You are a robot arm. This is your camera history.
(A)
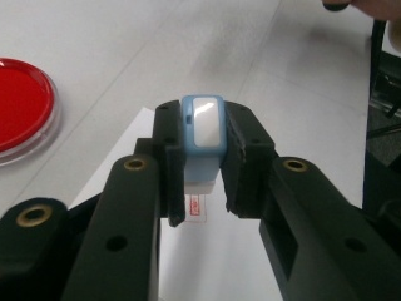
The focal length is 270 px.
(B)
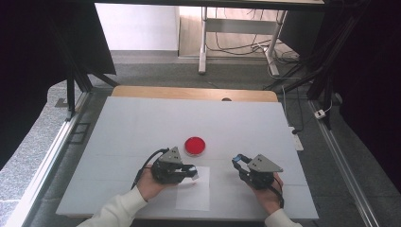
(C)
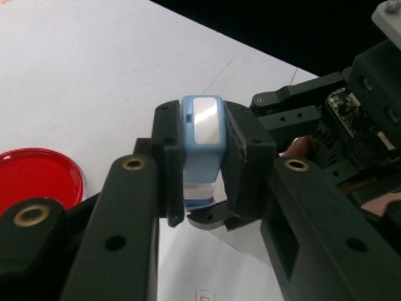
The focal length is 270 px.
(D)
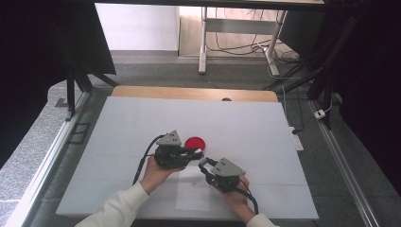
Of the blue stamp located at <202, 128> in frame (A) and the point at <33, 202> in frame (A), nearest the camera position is the point at <33, 202> in frame (A).
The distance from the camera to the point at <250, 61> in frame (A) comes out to 0.25 m.
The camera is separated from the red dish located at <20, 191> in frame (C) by 0.18 m.
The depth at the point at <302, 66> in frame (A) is 0.26 m.
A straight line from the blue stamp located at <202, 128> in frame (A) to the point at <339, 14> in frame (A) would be 0.31 m long.
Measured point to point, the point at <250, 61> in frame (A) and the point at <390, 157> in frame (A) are 1.14 m apart.
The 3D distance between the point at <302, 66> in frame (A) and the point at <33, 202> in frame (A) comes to 0.26 m.
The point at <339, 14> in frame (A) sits 0.32 m from the camera.
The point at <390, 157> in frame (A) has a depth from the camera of 1.13 m.
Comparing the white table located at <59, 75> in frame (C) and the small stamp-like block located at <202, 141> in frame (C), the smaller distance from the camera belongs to the small stamp-like block.
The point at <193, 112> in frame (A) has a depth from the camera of 0.10 m.
